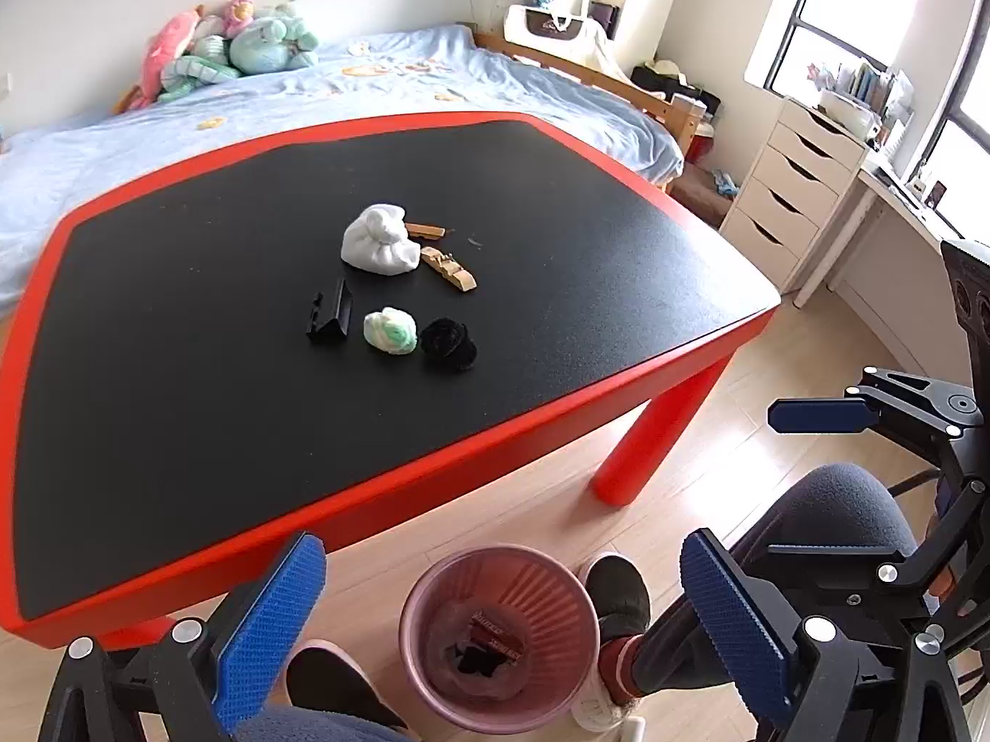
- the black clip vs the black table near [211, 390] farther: The black clip
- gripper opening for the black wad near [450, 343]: 27 mm
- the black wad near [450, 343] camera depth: 244 mm
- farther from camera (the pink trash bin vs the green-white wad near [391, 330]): The pink trash bin
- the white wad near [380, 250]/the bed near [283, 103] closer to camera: The white wad
